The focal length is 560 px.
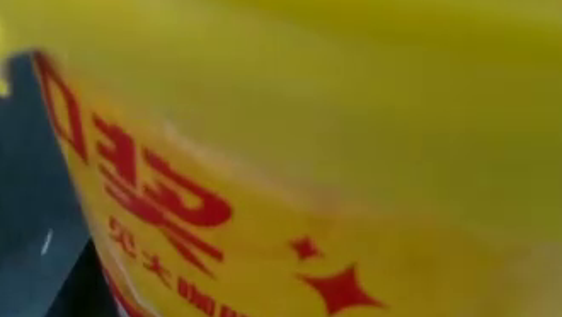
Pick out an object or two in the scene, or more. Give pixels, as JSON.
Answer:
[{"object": "can", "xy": [368, 195]}]

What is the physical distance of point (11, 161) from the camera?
377mm

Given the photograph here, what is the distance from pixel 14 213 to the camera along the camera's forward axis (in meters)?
0.396

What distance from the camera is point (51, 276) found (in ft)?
1.464

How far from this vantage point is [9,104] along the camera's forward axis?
359mm
